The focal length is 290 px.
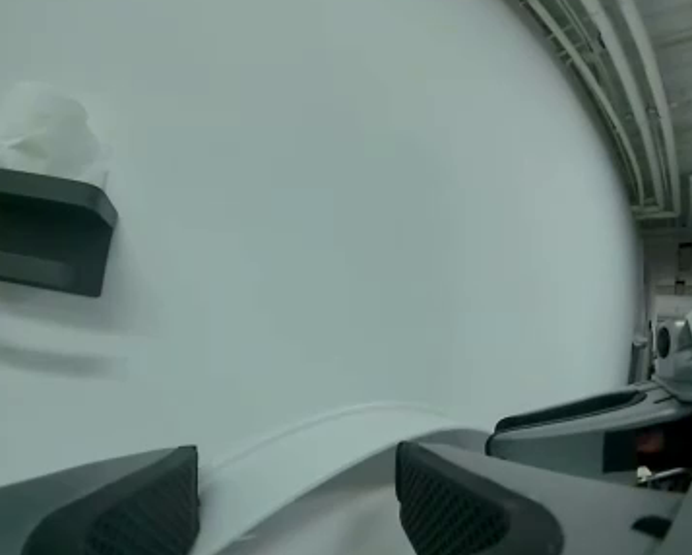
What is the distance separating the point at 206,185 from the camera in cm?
32.2

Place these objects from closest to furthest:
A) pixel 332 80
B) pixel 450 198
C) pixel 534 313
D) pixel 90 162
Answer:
pixel 90 162
pixel 332 80
pixel 450 198
pixel 534 313

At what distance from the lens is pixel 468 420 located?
592 mm

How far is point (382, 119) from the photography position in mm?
487

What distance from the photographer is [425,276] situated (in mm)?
519

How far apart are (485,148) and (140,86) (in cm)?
70.8

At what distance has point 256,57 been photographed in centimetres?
36.6

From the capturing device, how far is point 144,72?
0.917 feet

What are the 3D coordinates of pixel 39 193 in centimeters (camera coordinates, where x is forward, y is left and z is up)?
(15.7, 24.1, 7.7)

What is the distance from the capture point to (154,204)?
11.30 inches

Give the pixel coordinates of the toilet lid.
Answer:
(307, 466)

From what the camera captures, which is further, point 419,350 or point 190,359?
point 419,350

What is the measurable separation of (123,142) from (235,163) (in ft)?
0.456

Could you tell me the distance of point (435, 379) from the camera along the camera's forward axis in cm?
52.8

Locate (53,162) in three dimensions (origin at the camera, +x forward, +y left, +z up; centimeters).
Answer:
(18.1, 25.9, 11.6)

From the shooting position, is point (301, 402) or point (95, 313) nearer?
point (95, 313)

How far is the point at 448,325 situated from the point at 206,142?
0.503 m

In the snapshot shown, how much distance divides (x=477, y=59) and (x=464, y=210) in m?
0.514
